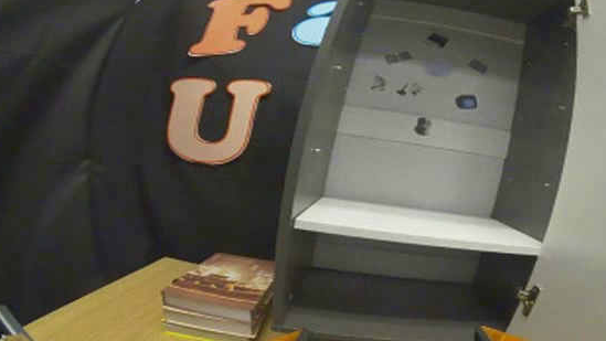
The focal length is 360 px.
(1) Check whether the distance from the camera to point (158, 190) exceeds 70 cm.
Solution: yes
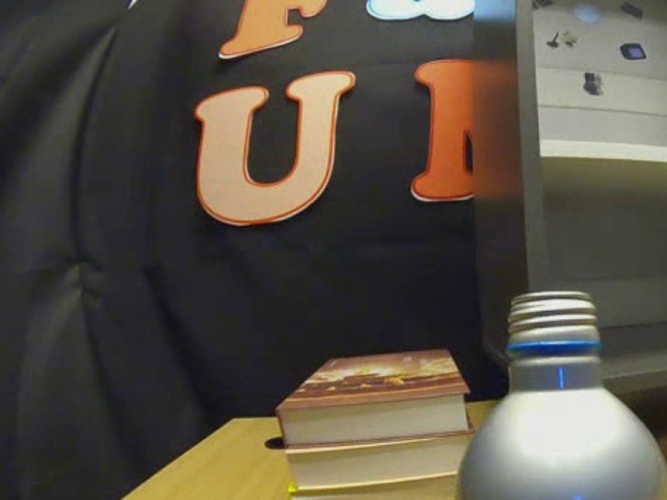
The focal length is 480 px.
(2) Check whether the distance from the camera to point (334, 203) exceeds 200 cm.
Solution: no
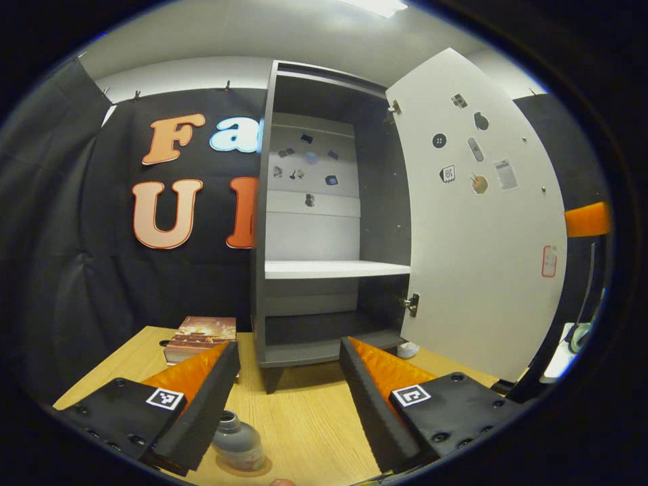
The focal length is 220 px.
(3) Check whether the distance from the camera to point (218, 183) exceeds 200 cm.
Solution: no
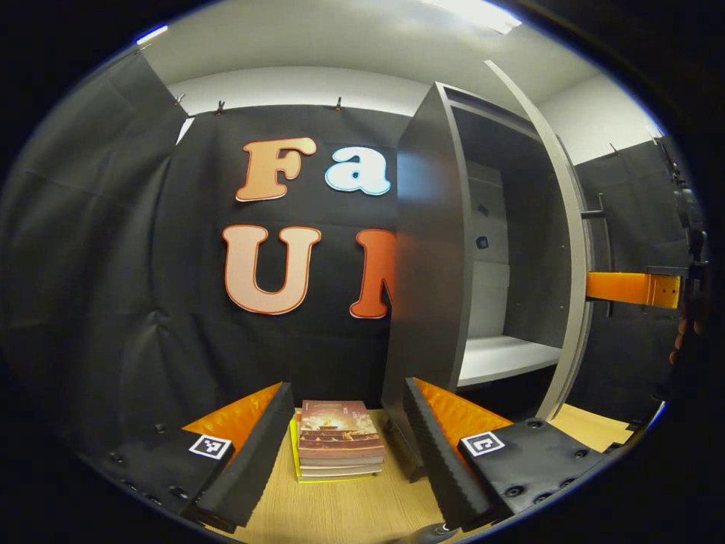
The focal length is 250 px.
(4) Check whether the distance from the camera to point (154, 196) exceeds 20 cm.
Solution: yes
